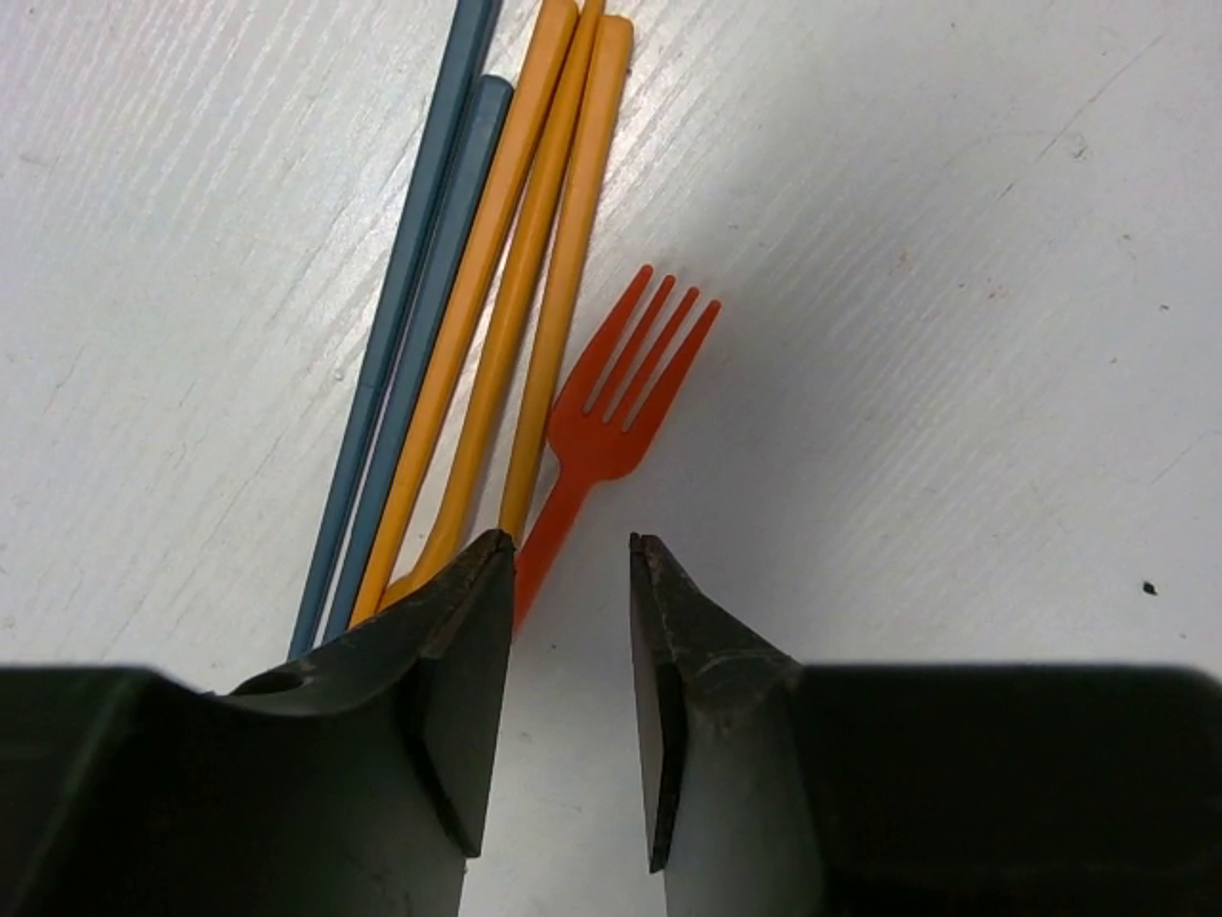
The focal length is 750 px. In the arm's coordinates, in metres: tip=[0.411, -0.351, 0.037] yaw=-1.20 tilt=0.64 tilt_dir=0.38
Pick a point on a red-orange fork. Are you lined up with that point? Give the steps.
Red-orange fork: at (615, 411)
Spot straight below the gripper: (574, 515)
Error right in the image ≈ 0.009 m
Error up in the image ≈ 0.024 m
Image right, in the arm's axes = (cos(yaw), sin(yaw)) = (cos(-1.20), sin(-1.20)) = (0.362, -0.932)
Image up, in the arm's axes = (-sin(yaw), cos(yaw)) = (0.932, 0.362)
Move = error right * image right + error up * image up = 0.009 * (0.362, -0.932) + 0.024 * (0.932, 0.362) = (0.026, 0.000) m
Target = tip + move = (0.411, -0.351) + (0.026, 0.000) = (0.437, -0.351) m
Length of the move = sqrt(0.026^2 + 0.000^2) = 0.026 m
Lined up (within 0.02 m)? 0.026 >= 0.02, so no
